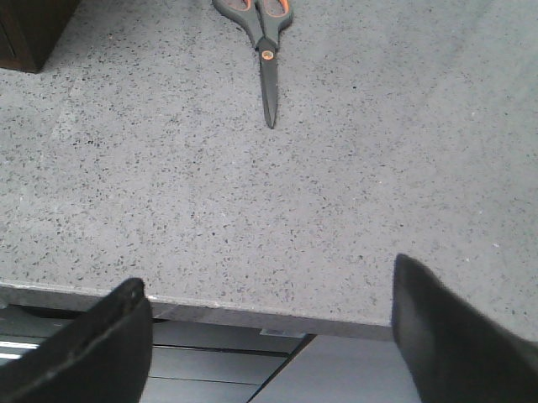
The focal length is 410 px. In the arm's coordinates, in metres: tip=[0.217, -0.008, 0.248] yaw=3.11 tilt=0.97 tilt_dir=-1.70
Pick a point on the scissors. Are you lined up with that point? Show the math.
Scissors: at (264, 25)
Where the gripper would land if lowered vertically: (243, 392)
Offset right in the picture ≈ 0.011 m
Offset up in the picture ≈ 0.319 m
Picture right, in the arm's axes = (cos(yaw), sin(yaw)) = (cos(3.11), sin(3.11)) = (-1.000, 0.032)
Picture up, in the arm's axes = (-sin(yaw), cos(yaw)) = (-0.032, -1.000)
Move = offset right × picture right + offset up × picture up = 0.011 × (-1.000, 0.032) + 0.319 × (-0.032, -1.000) = (-0.021, -0.319) m
Target = tip + move = (0.217, -0.008) + (-0.021, -0.319) = (0.196, -0.327) m
Length of the move = √((-0.021)² + (-0.319)²) = 0.320 m
Lined up (within 0.02 m)? 0.320 ≥ 0.02, so no
